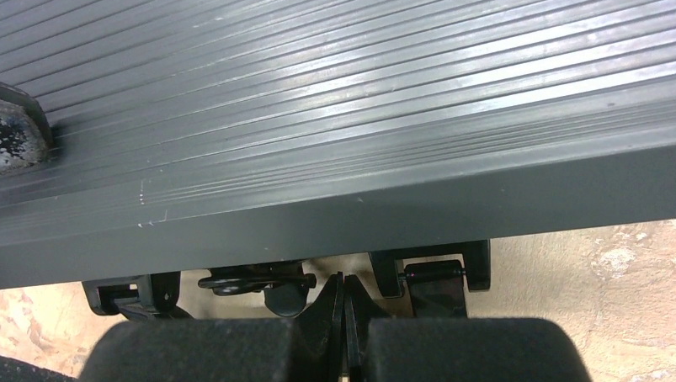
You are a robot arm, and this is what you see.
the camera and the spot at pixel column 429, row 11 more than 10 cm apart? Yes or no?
No
